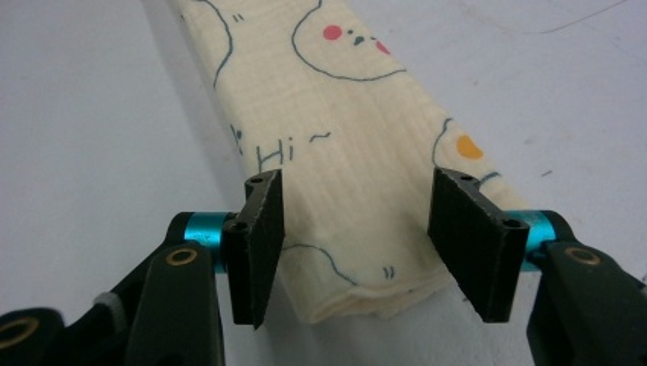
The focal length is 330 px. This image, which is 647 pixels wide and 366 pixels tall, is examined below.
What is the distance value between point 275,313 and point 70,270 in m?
0.076

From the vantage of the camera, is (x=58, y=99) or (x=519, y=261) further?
(x=58, y=99)

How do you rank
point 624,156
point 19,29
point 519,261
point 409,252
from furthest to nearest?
point 19,29 > point 624,156 > point 409,252 > point 519,261

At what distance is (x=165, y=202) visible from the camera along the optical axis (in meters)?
0.127

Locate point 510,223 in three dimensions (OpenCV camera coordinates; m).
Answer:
(0.037, 0.008, 0.066)

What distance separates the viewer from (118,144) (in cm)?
14.3

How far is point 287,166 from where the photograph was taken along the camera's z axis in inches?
4.18

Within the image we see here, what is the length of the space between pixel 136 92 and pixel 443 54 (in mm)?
146

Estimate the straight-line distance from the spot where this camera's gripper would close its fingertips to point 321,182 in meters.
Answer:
0.015

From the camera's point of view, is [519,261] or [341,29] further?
[341,29]

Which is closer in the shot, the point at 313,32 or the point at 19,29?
the point at 313,32

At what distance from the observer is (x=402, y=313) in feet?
0.316

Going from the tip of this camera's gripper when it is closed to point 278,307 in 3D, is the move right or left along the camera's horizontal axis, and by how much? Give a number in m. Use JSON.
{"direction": "left", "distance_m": 0.023}

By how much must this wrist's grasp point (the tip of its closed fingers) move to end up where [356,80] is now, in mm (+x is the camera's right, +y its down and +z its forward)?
(4, -45, 12)

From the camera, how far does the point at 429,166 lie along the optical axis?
0.101m

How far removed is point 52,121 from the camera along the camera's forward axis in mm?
152

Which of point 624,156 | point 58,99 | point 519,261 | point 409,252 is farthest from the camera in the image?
point 58,99

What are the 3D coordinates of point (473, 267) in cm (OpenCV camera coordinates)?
(3.3, 1.9, 7.2)

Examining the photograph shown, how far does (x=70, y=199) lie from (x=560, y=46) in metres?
0.223

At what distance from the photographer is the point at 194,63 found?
0.537 feet

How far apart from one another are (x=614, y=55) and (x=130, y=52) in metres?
0.232

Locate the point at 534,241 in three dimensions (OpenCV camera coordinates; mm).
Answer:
(45, 13, 70)

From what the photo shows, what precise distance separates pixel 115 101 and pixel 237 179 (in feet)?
0.259

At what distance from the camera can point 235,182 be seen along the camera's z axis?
12.8 centimetres

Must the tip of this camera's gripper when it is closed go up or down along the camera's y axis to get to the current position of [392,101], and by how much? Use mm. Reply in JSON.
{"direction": "up", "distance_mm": 34}

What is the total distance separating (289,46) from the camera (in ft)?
0.473

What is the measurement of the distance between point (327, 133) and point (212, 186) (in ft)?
0.165
